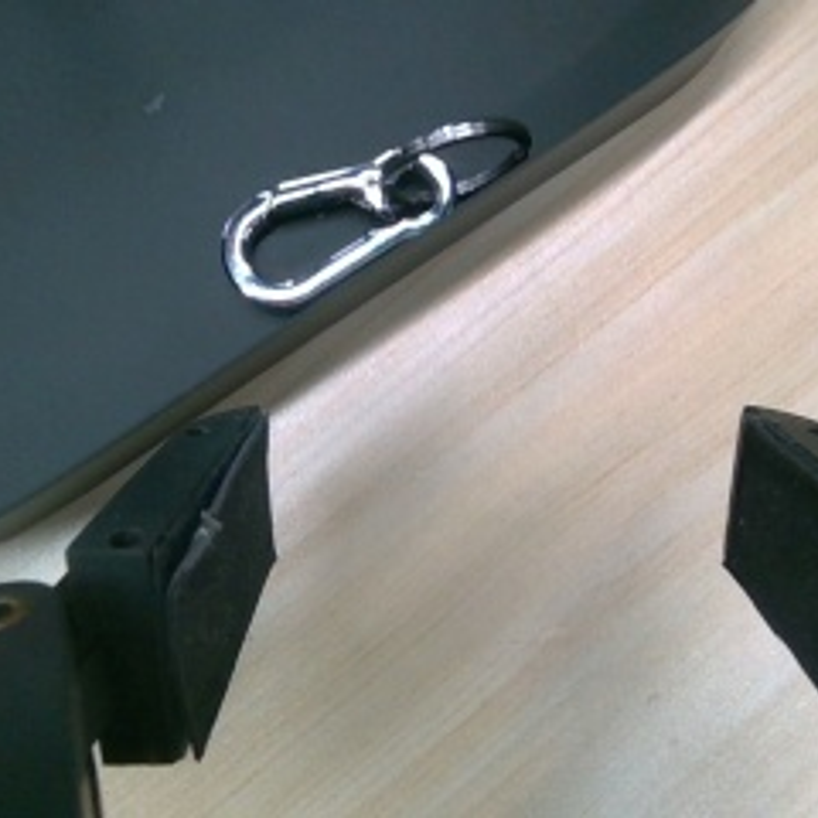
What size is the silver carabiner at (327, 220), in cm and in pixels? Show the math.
Real size: about 4.8 cm
Edges: (232, 278), (430, 158)
Size in pixels = sqrt((430 - 232)^2 + (278 - 158)^2) = 232 px
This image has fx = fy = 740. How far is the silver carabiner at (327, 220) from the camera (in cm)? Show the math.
Distance from the camera = focal length * real size / size in pixels = 740 * 4.8 / 232 = 15.3 cm
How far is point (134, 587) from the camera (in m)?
0.066
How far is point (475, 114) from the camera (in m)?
0.158
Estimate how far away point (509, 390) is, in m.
0.154
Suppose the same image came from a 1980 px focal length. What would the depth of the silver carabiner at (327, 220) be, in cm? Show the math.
Distance from the camera = focal length * real size / size in pixels = 1980 * 4.8 / 232 = 41.0 cm
